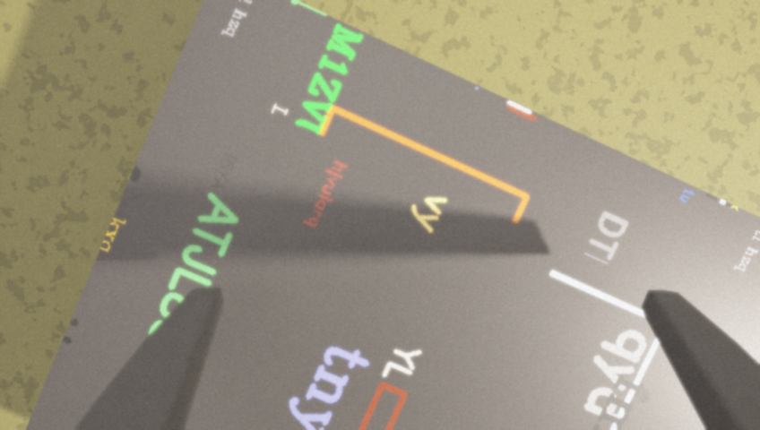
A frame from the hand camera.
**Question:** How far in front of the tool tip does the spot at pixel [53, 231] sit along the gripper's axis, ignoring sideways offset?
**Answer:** 42 mm along the approach axis.

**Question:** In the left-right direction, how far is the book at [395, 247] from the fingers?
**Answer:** Close to 6 mm to the left.

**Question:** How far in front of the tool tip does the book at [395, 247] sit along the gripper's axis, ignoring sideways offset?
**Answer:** I'd say 15 mm.

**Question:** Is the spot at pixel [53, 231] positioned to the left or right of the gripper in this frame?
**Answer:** left

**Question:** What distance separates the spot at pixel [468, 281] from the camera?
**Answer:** Depth: 107 mm.

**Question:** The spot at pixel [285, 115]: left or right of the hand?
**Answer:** From what I can see, left.

